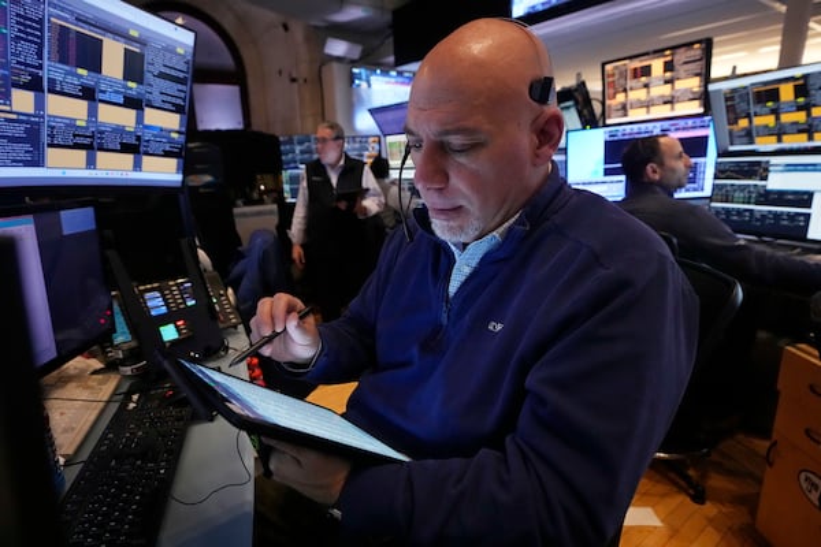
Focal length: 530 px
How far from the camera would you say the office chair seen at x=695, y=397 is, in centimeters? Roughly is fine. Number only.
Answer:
107
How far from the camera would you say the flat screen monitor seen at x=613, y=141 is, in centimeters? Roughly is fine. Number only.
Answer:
170
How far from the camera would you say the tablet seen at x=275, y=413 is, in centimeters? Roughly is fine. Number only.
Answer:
49
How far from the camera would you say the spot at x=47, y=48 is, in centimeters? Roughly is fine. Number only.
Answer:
73
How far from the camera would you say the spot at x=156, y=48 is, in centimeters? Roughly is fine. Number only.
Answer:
90
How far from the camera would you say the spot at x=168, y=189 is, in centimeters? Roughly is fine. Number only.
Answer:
102
